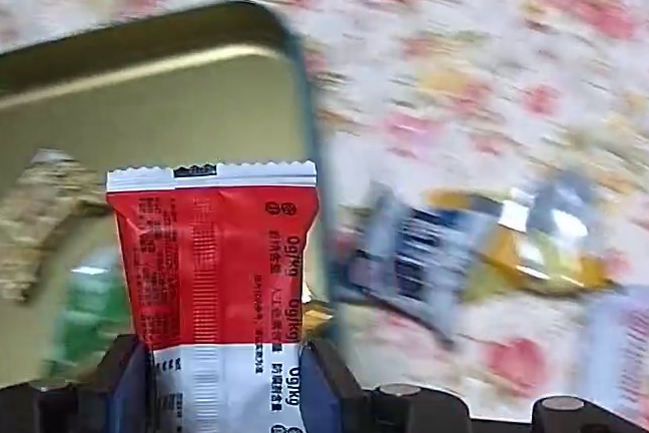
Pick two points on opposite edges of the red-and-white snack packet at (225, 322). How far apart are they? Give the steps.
True span ≈ 3.3 cm
Edge pixels: (132, 324), (303, 322)
Span in the image = sqrt((303 - 132)^2 + (324 - 322)^2) = 171 px
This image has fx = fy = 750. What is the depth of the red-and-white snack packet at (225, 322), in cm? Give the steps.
Distance from the camera = focal length * true span / span in the image = 750 * 3.3 / 171 = 14.5 cm
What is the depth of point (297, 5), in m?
0.383
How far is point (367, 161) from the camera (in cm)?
33.1
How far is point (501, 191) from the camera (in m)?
0.305
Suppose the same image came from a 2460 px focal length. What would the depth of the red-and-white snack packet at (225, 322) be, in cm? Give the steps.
Distance from the camera = focal length * true span / span in the image = 2460 * 3.3 / 171 = 47.5 cm
